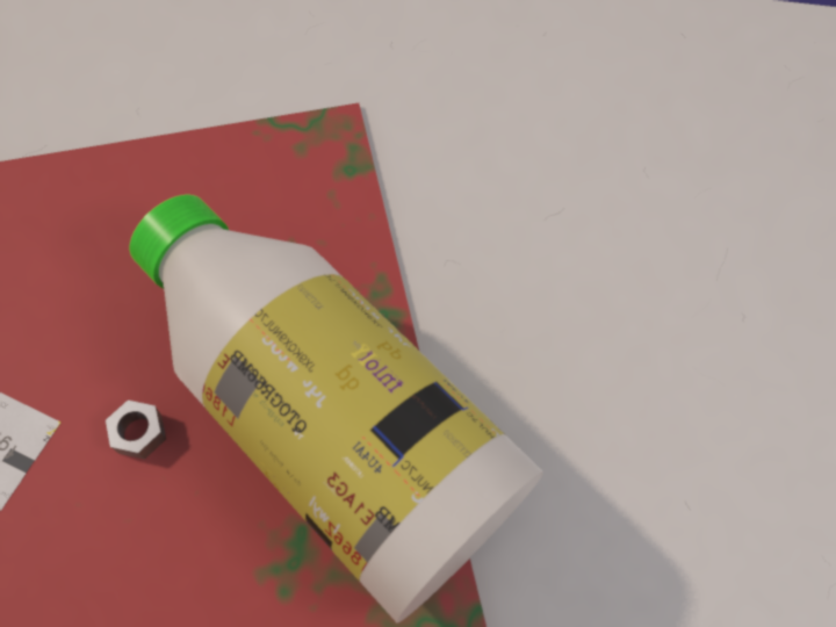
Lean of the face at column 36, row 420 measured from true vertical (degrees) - 90°
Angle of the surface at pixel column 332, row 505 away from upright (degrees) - 39°
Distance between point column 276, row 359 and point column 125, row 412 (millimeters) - 74 millimeters
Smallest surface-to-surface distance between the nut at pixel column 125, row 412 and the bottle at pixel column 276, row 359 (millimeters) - 17 millimeters
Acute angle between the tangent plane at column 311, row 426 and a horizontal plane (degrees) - 29°
